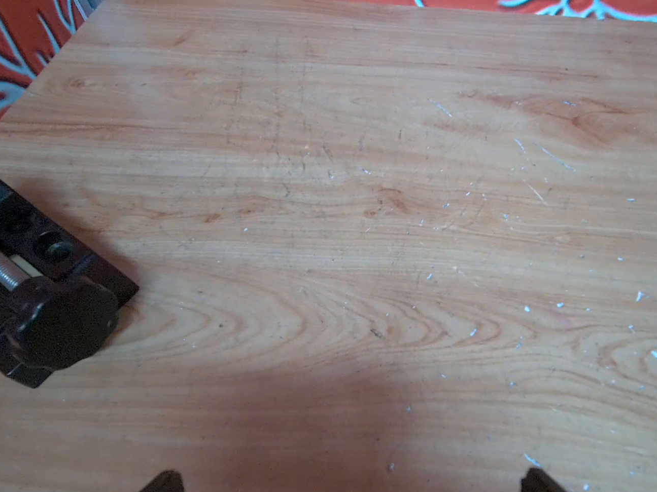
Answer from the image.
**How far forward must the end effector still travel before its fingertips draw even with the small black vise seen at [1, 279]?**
about 8.0 cm

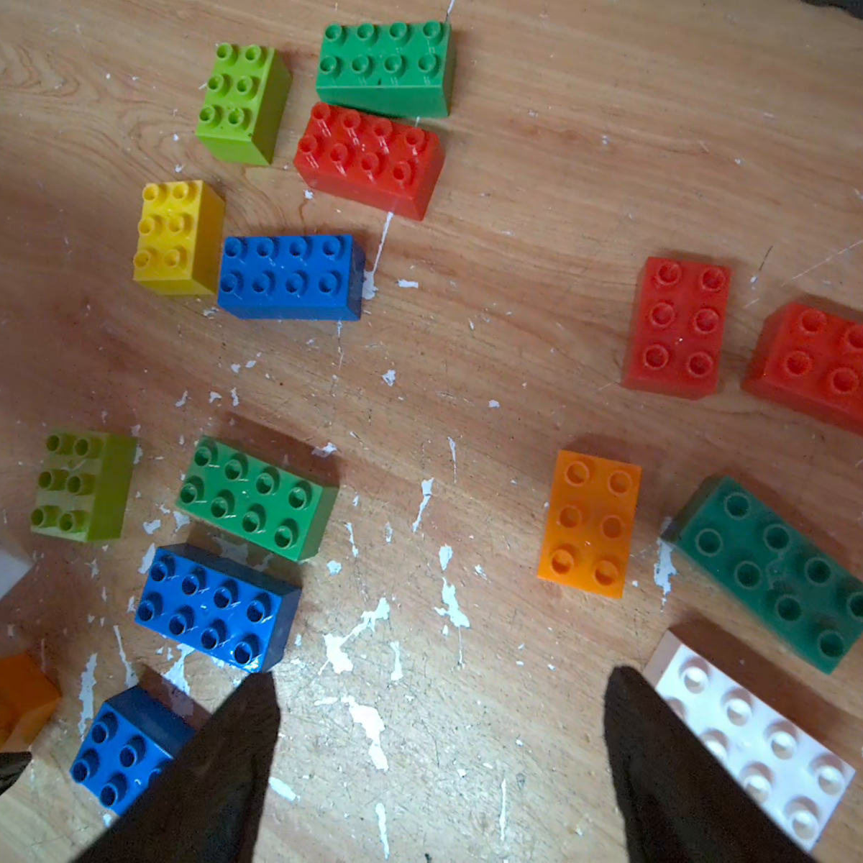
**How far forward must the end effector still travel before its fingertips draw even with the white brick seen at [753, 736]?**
about 4.3 cm

